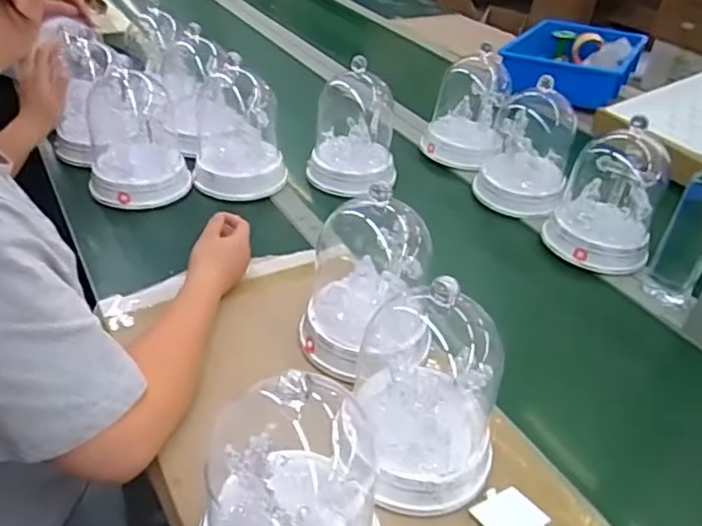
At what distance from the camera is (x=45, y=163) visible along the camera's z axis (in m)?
1.004

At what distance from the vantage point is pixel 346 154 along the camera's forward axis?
1.021 metres

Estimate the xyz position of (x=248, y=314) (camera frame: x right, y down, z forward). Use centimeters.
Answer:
(-12.7, 6.4, 74.7)

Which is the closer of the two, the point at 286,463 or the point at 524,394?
the point at 286,463

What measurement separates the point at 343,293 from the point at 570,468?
23.78 inches

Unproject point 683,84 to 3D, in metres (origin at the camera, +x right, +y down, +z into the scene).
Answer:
(0.694, -0.373, 1.263)

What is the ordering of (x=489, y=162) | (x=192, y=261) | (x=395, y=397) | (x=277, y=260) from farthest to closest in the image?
(x=489, y=162), (x=277, y=260), (x=192, y=261), (x=395, y=397)

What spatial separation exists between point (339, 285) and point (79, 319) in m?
0.316

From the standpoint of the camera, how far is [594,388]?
38.18 inches

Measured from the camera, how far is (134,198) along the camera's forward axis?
92.5 centimetres

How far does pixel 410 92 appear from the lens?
2.252 meters

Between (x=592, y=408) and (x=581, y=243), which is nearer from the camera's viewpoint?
(x=581, y=243)

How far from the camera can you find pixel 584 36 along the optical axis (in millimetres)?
1624

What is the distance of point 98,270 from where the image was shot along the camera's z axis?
810mm

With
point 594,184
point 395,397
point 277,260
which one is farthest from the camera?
point 594,184

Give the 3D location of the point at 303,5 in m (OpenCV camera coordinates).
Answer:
(-0.190, -1.026, 2.405)

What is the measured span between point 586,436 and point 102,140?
3.031 feet

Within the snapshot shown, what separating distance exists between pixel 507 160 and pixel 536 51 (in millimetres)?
747

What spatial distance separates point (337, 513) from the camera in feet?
1.580

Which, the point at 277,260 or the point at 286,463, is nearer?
the point at 286,463

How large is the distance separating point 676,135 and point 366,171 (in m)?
0.638

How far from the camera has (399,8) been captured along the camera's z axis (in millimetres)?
2143

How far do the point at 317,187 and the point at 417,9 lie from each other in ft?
4.465
